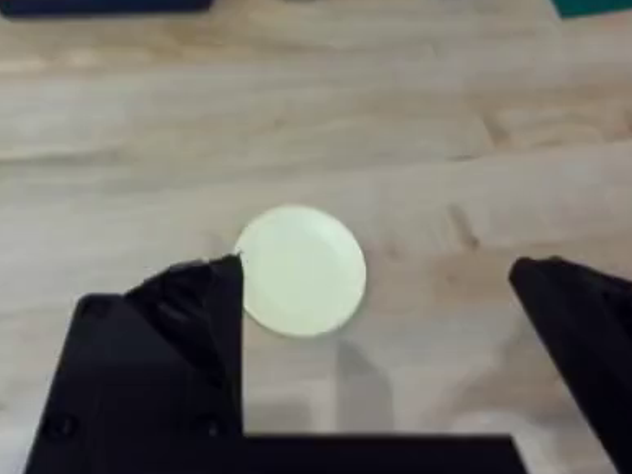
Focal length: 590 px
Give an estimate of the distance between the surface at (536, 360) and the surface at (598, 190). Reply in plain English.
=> 7 in
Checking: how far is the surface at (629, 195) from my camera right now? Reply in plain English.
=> It's 24 in away.
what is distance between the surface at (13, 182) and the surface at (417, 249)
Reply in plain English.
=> That's roughly 14 in.
